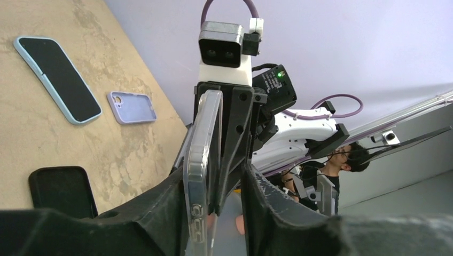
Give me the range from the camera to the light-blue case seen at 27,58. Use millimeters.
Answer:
Looks like 340mm.
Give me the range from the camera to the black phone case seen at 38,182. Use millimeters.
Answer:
Looks like 288mm.
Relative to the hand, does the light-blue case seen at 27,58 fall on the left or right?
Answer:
Left, judging by the image.
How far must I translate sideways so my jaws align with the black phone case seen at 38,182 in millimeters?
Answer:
Maybe 235mm left.
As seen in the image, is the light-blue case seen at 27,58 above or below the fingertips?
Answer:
In the image, the light-blue case seen at 27,58 is above the fingertips.
